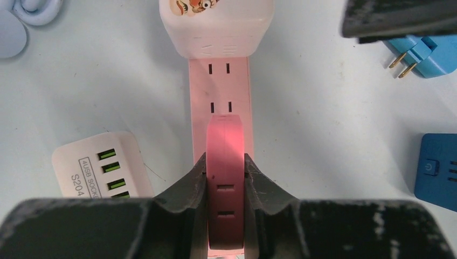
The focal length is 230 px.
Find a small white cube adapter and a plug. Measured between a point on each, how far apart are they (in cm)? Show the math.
Small white cube adapter: at (97, 163), depth ≈ 16.0 cm
Plug: at (435, 189), depth ≈ 18.8 cm
Offset in the image plane ≈ 26.1 cm
Depth offset = 18.8 − 16.0 = 2.8 cm
Distance = √(offset in the image plane² + depth offset²) = √(26.1² + 2.8²) = 26.2 cm
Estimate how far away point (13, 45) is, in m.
0.17
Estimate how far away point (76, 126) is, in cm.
18.8
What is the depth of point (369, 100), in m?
0.20
